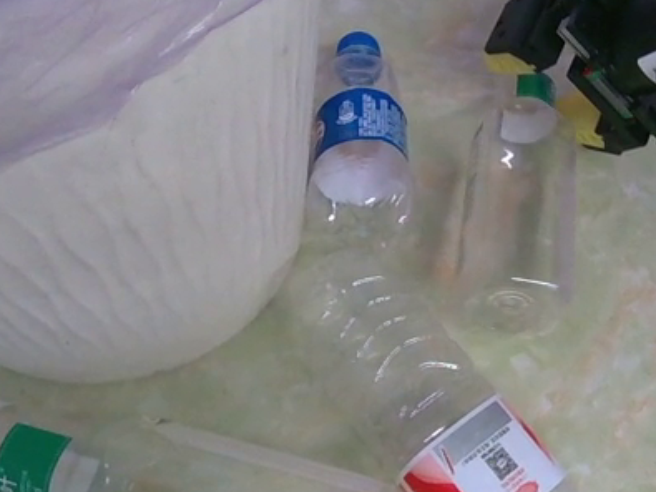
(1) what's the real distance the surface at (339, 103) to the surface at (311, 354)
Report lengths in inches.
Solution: 5.8 in
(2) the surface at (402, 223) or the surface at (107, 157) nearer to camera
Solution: the surface at (107, 157)
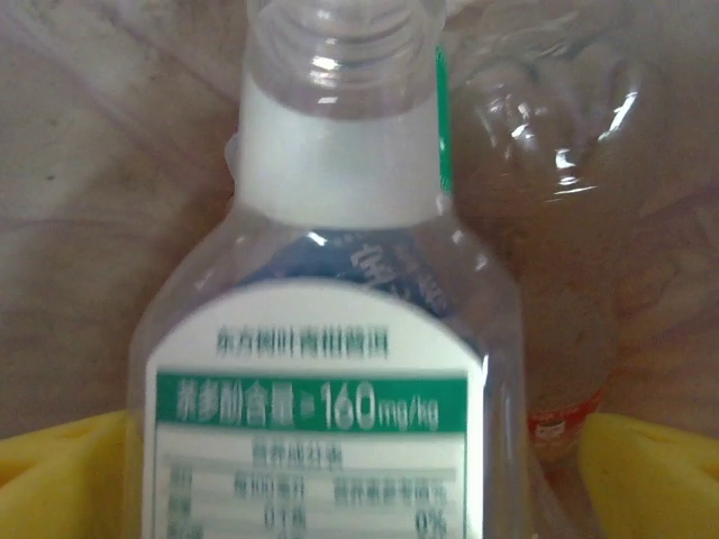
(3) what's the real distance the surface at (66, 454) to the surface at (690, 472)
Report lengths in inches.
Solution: 3.8 in
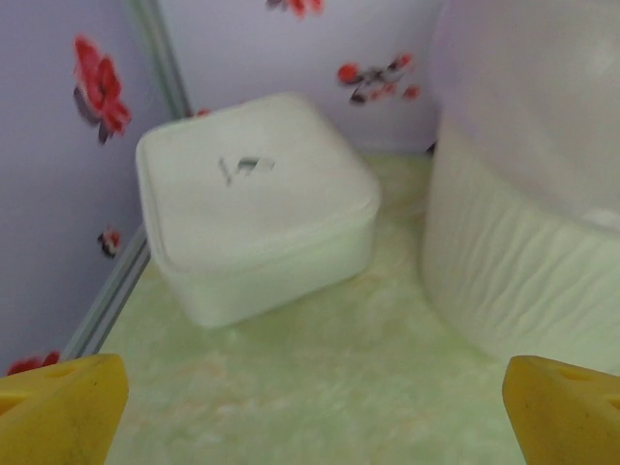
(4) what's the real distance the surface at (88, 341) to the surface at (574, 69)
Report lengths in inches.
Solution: 18.6 in
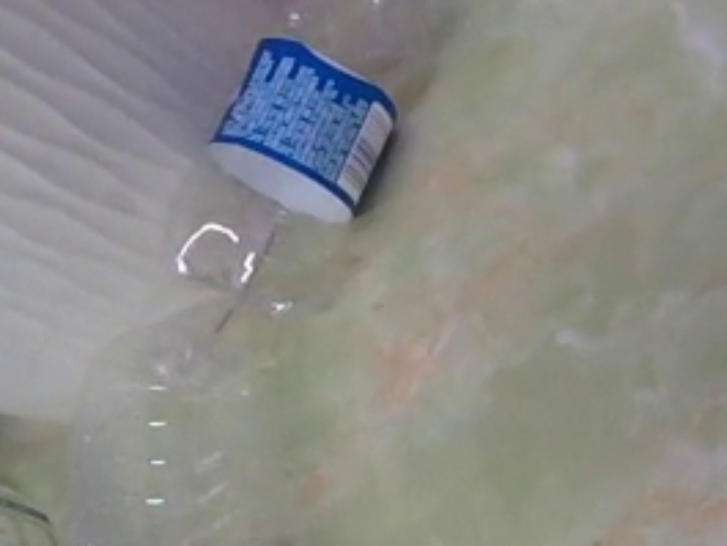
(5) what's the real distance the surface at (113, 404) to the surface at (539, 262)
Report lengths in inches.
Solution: 5.9 in
